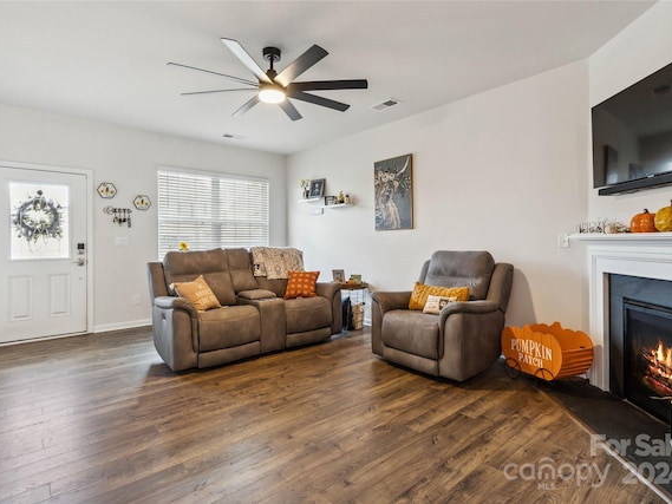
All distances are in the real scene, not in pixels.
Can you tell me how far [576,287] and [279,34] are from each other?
9.90 feet

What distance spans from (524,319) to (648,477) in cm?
171

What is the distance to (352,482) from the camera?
67.6 inches

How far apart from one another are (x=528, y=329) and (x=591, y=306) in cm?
48

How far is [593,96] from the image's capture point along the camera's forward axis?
285 centimetres

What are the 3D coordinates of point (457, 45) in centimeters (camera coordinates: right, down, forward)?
(91, -155, 274)

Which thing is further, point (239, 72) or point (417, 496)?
point (239, 72)

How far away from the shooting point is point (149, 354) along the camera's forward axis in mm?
3650

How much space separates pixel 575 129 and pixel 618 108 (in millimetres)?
490

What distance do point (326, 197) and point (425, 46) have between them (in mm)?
2781

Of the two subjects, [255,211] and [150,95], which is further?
[255,211]

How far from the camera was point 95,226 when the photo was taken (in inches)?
177

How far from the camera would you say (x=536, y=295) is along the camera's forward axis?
3268mm

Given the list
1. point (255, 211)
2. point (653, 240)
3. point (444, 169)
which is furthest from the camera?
point (255, 211)

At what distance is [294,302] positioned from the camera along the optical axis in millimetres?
3888

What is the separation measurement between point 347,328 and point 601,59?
362 cm

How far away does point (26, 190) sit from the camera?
4.09m

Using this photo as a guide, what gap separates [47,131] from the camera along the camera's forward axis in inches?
164

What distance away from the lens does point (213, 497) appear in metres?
1.62

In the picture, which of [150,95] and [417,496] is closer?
[417,496]

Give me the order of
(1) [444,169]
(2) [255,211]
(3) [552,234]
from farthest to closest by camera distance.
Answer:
(2) [255,211] > (1) [444,169] > (3) [552,234]

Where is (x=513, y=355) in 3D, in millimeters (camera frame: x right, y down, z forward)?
(1427, 839, 2951)

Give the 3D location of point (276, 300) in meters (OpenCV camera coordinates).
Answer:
(-0.61, 0.50, 3.76)
